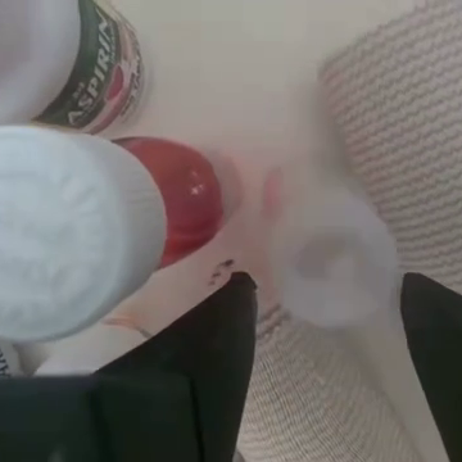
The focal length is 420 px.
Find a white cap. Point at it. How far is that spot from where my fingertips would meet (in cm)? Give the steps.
Where the fingertips would meet: pixel (323, 301), depth ≈ 10.9 cm
White cap: pixel (40, 213), depth ≈ 4.7 cm
Forward = object depth − fingertip depth = 4.7 − 10.9 = -6.2 cm
Right of the fingertips ≈ -3.8 cm
Down from the fingertips ≈ -2.0 cm
Total distance = √(forward² + right² + down²) = √((-6.2)² + (-3.8)² + (-2.0)²) = 7.5 cm
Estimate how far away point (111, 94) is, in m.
0.125
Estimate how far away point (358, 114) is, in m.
0.124
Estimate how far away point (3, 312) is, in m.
0.048
